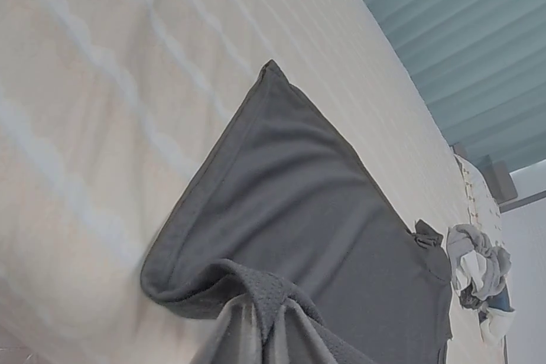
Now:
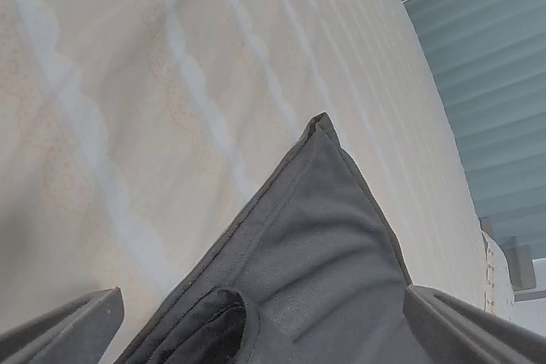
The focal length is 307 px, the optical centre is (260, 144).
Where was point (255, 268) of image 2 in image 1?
[240, 162]
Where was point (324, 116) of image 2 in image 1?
[272, 62]
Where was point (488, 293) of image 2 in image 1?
[470, 207]
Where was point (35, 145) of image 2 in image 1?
[97, 97]
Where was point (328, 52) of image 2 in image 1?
[267, 16]
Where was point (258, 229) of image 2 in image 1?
[239, 137]
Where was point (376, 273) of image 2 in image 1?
[340, 174]
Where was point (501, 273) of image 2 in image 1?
[480, 188]
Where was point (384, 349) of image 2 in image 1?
[362, 233]
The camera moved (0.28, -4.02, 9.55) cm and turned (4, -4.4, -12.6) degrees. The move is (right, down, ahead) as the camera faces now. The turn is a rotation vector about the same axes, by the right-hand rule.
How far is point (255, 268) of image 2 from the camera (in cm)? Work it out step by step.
Match in image 1: (240, 162)
Lens distortion: small
With the camera's turn undone = (240, 162) rotated by (-4, 4.4, 12.6) degrees = (258, 181)
Disparity in y = 181 − 268 = -87 px
Pixels from centre = 181 − 144 = 37 px
Depth = (focal length × move down − pixels from centre × move ahead) ÷ disparity = (307 × (-4.02) − 37 × 9.55) ÷ (-87) = (-1234.14 − 353.35) ÷ (-87) = -1587.49 ÷ (-87) = 18.2 cm
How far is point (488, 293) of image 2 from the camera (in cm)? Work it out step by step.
Match in image 1: (470, 207)
Lens distortion: too large to triangulate
Estimated depth ≈ 99.6 cm
